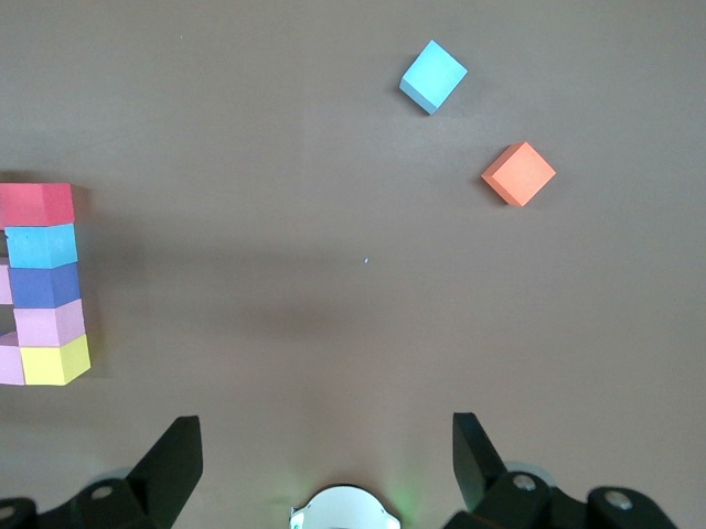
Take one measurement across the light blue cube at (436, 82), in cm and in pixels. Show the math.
Real size: about 6.0 cm
Edges: (413, 62), (450, 93)
Size in pixels = sqrt((450 - 413)^2 + (93 - 62)^2) = 48 px
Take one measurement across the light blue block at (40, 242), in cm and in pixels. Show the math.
Real size: about 5.8 cm
Edges: (40, 227), (42, 268)
Size in pixels = sqrt((42 - 40)^2 + (268 - 227)^2) = 41 px
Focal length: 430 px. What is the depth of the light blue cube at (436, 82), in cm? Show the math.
Depth = focal length * real size / size in pixels = 430 * 6.0 / 48 = 53.8 cm
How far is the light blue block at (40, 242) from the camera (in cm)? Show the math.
Depth = focal length * real size / size in pixels = 430 * 5.8 / 41 = 60.8 cm
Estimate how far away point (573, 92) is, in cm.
59.3
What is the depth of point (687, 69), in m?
0.582
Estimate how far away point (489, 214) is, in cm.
63.1
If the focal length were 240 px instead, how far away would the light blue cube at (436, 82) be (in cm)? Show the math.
Depth = focal length * real size / size in pixels = 240 * 6.0 / 48 = 30.0 cm
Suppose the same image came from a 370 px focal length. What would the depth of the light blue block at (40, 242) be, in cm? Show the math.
Depth = focal length * real size / size in pixels = 370 * 5.8 / 41 = 52.3 cm
